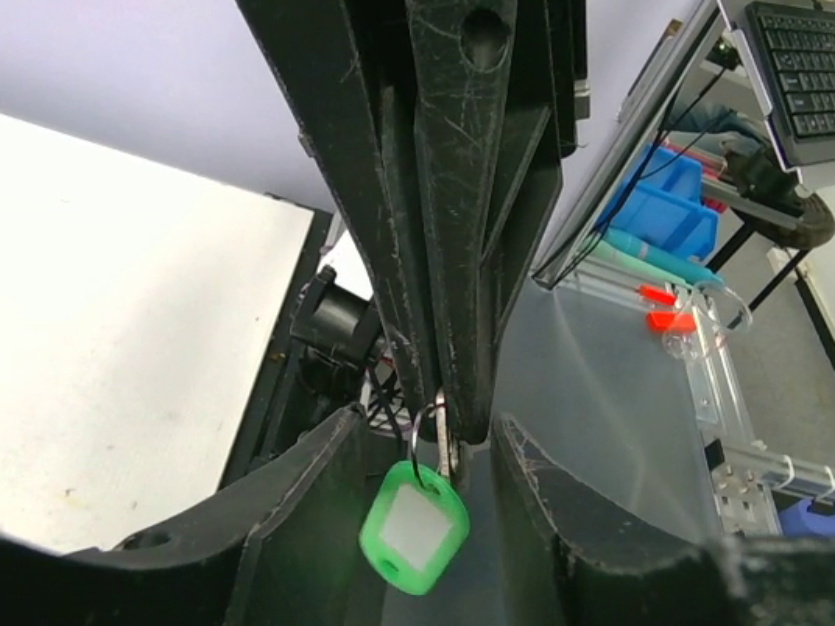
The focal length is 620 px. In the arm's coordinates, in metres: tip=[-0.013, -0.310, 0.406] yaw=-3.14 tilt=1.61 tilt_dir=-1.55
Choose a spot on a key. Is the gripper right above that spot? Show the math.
Key: pixel (444, 436)
Spot straight below the gripper: (424, 423)
Error right in the image ~ 0.000 m
Error up in the image ~ -0.012 m
Image right, in the arm's axes = (cos(yaw), sin(yaw)) = (cos(-3.14), sin(-3.14)) = (-1.000, -0.002)
Image up, in the arm's axes = (-sin(yaw), cos(yaw)) = (0.002, -1.000)
Move = error right * image right + error up * image up = 0.000 * (-1.000, -0.002) + (-0.012) * (0.002, -1.000) = (0.000, 0.012) m
Target = tip + move = (-0.013, -0.310) + (0.000, 0.012) = (-0.013, -0.298) m
Length of the move = sqrt(0.000**2 + 0.012**2) = 0.012 m
Lined up (within 0.02 m)? 0.012 < 0.02, so yes
